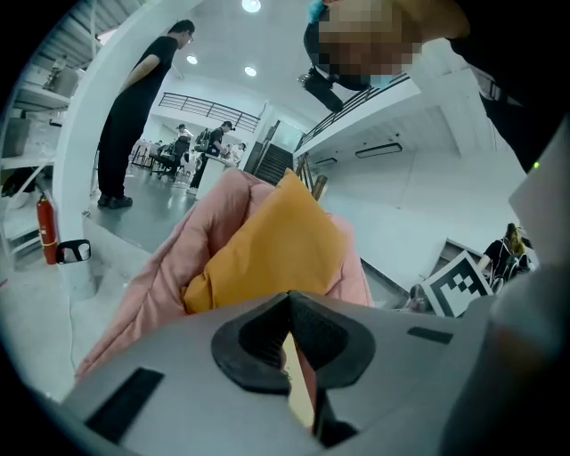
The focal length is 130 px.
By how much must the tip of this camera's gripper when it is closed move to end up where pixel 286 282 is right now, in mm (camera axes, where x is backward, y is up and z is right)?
(-203, -81, -7)

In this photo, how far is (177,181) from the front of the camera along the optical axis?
270.7 cm

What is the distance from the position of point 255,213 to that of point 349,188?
3.905 meters

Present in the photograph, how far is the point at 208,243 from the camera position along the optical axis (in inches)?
13.47

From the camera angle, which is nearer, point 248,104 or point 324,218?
point 324,218

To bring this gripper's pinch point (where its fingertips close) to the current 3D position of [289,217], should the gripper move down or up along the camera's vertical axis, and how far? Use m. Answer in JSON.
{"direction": "up", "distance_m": 0.078}

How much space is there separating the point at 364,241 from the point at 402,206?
1069 millimetres

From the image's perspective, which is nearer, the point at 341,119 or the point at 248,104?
the point at 341,119

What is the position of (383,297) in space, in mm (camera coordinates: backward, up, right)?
(-1585, -1033, 1416)

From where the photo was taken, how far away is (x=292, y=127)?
5.339 metres

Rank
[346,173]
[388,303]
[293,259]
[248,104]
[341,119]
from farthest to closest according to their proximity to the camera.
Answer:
[248,104], [346,173], [341,119], [388,303], [293,259]

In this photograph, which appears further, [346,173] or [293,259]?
[346,173]

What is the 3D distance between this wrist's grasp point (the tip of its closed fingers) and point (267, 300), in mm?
27

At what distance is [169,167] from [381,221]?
4909 millimetres

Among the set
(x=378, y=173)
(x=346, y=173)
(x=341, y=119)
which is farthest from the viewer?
(x=346, y=173)

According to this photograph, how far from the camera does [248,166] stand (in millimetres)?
2132

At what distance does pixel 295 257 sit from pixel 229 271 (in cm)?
16.2

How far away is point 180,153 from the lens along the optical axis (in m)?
2.355

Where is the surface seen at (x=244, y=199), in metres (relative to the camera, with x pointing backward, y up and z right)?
(-0.487, 0.105, -0.155)

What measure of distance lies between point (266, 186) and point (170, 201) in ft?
6.487

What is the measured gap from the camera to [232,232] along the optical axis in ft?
1.372

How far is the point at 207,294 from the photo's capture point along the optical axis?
8.90 inches

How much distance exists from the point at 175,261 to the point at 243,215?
0.283 metres

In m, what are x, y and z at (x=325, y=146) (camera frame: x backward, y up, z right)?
(-3.357, 2.250, 1.096)

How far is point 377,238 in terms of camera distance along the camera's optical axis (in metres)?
2.452

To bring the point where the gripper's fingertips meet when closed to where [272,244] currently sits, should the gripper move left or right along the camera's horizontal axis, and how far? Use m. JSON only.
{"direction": "left", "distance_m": 0.038}

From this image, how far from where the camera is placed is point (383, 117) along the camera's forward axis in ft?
4.812
